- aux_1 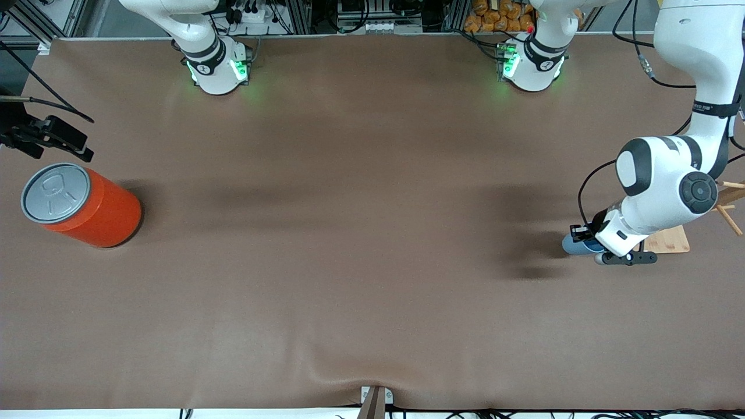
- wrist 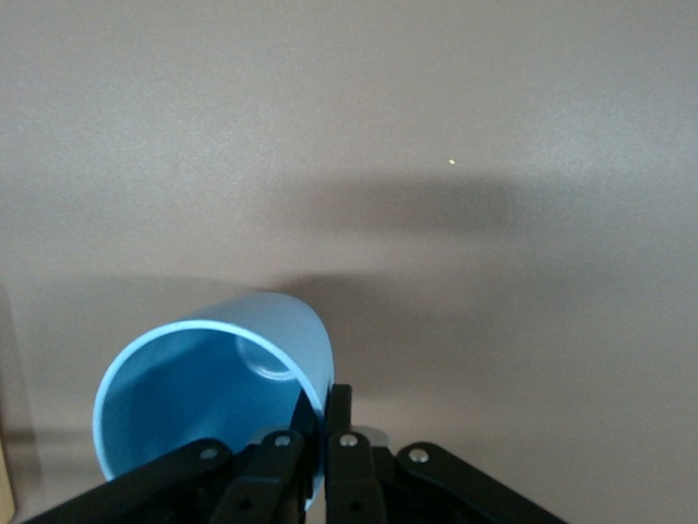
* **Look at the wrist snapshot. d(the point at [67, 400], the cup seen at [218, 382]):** 11.4 cm
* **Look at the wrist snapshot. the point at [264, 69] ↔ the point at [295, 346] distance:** 15.4 cm
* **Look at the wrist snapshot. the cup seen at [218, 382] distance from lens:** 21.0 cm
